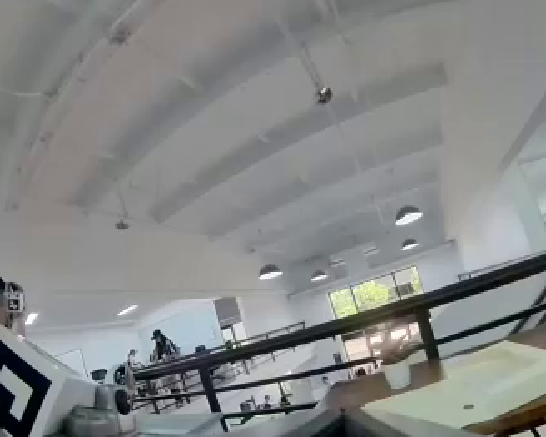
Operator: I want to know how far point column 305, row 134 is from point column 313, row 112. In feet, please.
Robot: 1.2 ft
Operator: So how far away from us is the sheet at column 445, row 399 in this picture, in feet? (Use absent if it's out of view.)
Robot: 1.4 ft
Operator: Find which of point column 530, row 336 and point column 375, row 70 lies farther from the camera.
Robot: point column 375, row 70
